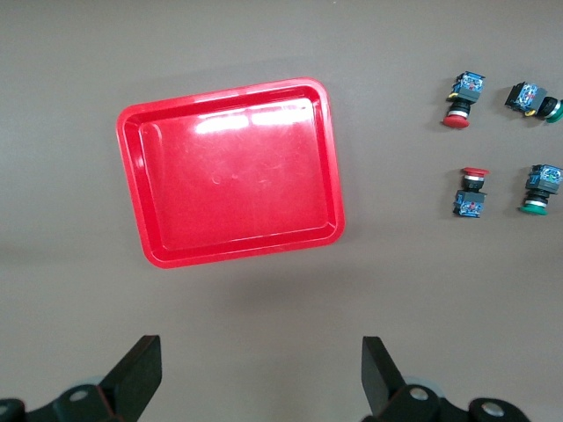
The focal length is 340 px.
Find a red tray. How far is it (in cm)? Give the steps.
Location: (231, 170)
Endpoints: (130, 190), (335, 157)
Apparent size = sqrt((335 - 130)**2 + (190 - 157)**2) = 208 px
Physical size ~ 32.2 cm
Depth = focal length * physical size / apparent size = 340 * 32.2 / 208 = 52.6 cm
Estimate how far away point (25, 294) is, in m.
0.59
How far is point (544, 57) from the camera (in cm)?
53.4
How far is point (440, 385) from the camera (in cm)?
61.6
